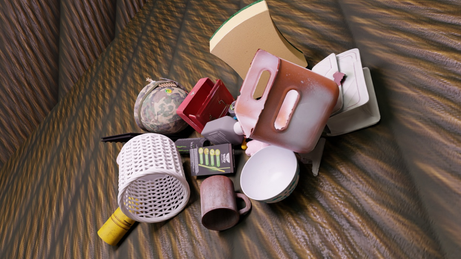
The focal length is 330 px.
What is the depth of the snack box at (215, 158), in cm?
94.5
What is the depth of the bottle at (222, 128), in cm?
92.6
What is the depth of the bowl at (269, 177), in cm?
76.3
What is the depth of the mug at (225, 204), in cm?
81.3
